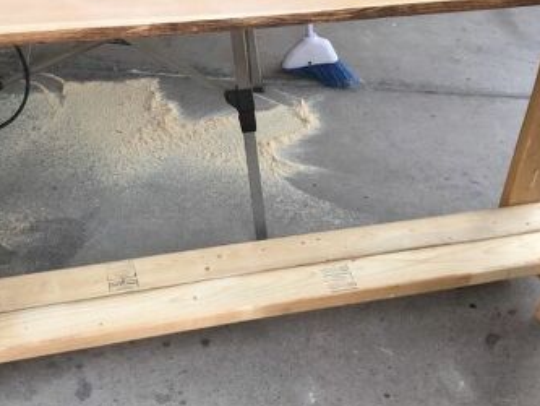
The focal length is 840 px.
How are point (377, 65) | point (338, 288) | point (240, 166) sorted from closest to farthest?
point (338, 288), point (240, 166), point (377, 65)

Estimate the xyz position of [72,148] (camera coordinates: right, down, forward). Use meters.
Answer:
(-0.52, -0.14, 2.20)

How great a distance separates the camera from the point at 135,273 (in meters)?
1.64

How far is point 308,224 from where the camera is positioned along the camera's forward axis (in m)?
2.07

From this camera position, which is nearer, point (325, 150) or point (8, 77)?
point (8, 77)

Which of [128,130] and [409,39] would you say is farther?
[409,39]

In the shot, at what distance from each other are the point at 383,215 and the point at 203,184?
46 cm

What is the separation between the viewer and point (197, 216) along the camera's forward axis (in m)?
2.04

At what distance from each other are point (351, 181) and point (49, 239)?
0.78 m

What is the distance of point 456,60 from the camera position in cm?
274

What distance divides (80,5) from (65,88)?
4.42 feet

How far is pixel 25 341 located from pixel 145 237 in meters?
0.53

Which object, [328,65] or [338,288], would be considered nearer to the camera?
[338,288]

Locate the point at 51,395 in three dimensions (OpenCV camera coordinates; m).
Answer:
(-0.42, 0.37, 1.63)

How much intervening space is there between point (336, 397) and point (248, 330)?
0.76ft

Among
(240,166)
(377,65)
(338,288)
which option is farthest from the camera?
(377,65)

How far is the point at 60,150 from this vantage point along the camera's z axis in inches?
86.3

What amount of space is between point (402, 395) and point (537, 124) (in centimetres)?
62

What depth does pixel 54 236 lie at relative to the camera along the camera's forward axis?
196 cm

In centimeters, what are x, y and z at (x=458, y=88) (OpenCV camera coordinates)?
(58, -35, 260)

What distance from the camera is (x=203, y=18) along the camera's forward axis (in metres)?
1.10

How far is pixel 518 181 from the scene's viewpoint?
1874 millimetres

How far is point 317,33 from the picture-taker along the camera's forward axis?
2744 mm
